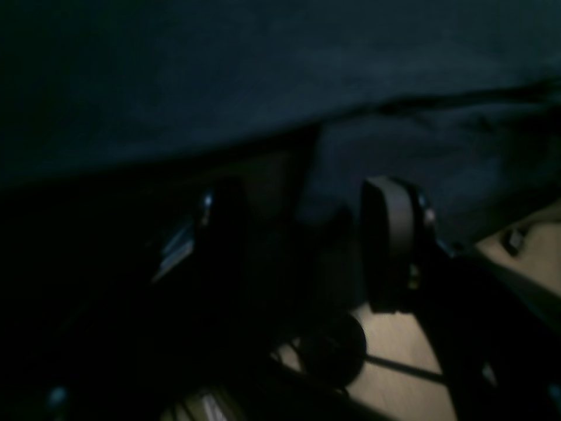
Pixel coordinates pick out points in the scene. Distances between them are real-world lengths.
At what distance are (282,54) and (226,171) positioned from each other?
0.208ft

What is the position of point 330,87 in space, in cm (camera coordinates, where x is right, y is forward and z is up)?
(2.4, 14.7, 5.7)

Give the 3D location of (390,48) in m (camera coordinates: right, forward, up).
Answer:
(0.062, 0.173, 0.091)

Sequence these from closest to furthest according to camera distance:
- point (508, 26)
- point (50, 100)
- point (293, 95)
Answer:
point (50, 100) → point (293, 95) → point (508, 26)

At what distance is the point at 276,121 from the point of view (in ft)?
0.441

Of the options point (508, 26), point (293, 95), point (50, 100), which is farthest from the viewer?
point (508, 26)

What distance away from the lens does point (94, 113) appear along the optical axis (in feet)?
0.361

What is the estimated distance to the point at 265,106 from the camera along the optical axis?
13.5 centimetres

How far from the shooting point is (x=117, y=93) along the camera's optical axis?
0.375 ft

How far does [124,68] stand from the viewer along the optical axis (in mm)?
117

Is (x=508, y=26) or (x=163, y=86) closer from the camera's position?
(x=163, y=86)

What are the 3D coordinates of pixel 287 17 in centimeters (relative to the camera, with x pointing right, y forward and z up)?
(0.4, 15.0, 9.1)

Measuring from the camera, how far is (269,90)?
13.7cm

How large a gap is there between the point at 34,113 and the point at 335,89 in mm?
112

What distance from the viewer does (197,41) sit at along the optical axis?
13.0cm

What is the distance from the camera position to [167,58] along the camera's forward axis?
0.406ft

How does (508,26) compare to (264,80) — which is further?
(508,26)

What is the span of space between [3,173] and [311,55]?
12.6 centimetres

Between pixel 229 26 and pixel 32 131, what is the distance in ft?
0.273

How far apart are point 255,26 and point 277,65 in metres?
0.019

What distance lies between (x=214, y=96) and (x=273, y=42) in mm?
42

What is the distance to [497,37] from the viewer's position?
0.724 feet

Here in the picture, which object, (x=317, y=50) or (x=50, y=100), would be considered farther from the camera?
(x=317, y=50)
